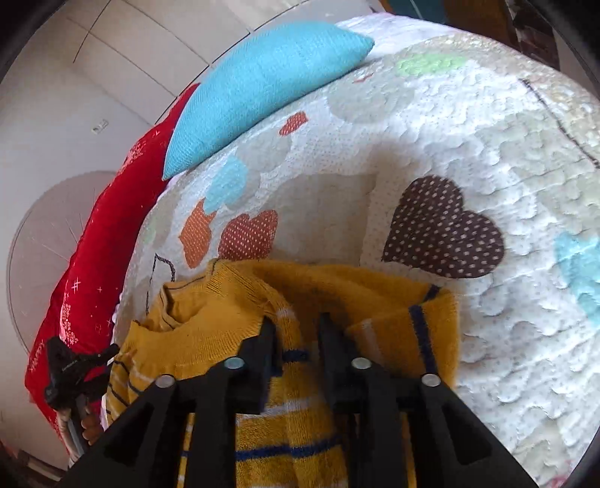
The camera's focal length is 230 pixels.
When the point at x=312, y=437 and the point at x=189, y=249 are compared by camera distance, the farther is the point at x=189, y=249.
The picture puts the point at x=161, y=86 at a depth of 1302mm.
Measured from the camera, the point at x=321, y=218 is 175mm away.
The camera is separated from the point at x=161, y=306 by 255mm.
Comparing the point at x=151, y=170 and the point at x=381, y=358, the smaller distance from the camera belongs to the point at x=381, y=358.
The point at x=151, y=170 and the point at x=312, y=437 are 730mm apart.
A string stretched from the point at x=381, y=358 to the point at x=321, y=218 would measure 117mm.
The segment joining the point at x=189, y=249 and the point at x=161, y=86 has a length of 2037mm.
